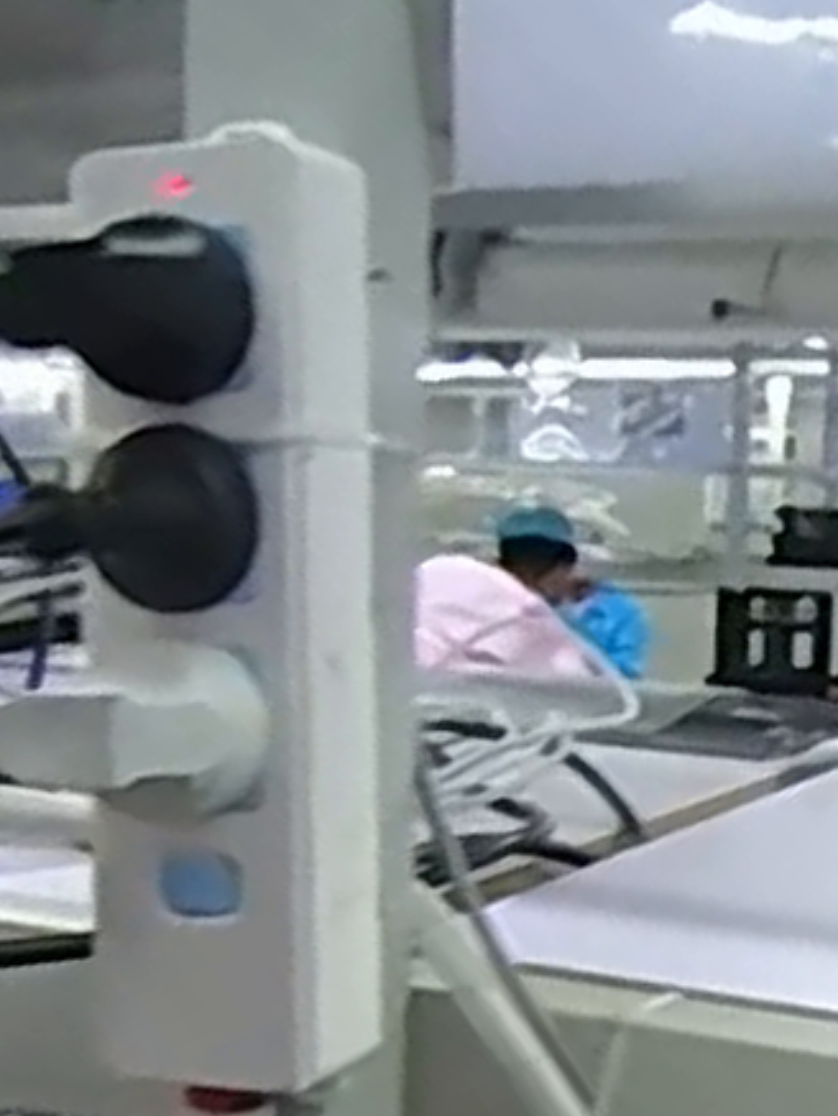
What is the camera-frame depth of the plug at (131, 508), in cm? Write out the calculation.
Edge pixels: (29, 532), (259, 531)
Physical span across the view: about 4.5 cm
Apparent span = sqrt((259 - 29)^2 + (532 - 531)^2) = 230 px
Focal length: about 1990 px
Distance from the camera = focal length * physical span / apparent span = 1990 * 4.5 / 230 = 38.9 cm
